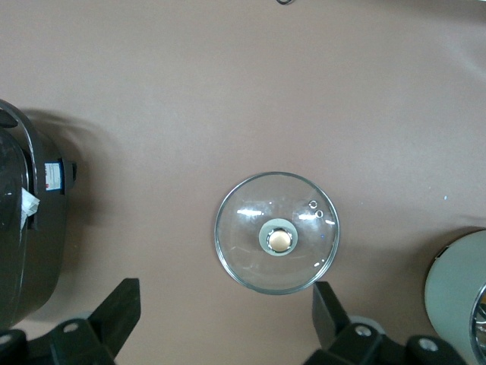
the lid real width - 24.2 cm
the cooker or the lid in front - the cooker
